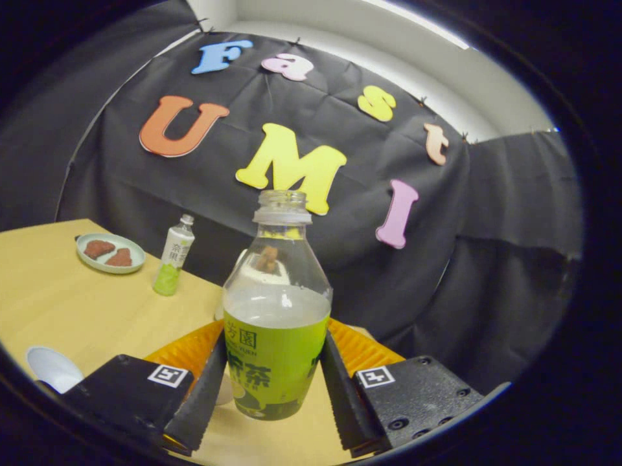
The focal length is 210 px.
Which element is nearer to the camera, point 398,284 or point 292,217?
point 292,217

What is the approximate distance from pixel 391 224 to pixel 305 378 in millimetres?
786

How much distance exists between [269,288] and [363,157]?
81.3 cm

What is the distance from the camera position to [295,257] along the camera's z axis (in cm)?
10.6

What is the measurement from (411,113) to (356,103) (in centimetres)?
35.0

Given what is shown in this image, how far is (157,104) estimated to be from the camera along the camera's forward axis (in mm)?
497

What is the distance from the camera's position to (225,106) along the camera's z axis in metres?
0.596

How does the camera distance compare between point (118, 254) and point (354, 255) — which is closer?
point (118, 254)

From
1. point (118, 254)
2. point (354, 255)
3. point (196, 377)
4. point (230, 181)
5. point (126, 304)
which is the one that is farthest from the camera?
point (354, 255)

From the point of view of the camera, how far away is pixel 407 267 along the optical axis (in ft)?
2.745

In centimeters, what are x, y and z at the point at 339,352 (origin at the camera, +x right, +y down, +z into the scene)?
(1.9, 7.6, 9.8)

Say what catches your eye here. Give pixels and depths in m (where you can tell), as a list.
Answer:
- orange ridged coaster (184, 349): 0.082 m
- white cup (50, 367)
- small capped bottle (173, 256): 0.394 m
- pale green plate (111, 252): 0.384 m
- yellow table (50, 304)
- uncapped clear bottle (275, 323)

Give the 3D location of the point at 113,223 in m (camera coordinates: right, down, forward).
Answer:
(-0.722, -0.047, 0.511)

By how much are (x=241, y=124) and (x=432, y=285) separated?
1.137 metres

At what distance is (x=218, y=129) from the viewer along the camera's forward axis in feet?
1.974

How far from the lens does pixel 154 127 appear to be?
51.7 cm

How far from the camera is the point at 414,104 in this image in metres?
0.831

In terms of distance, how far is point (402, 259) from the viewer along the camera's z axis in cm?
83.0
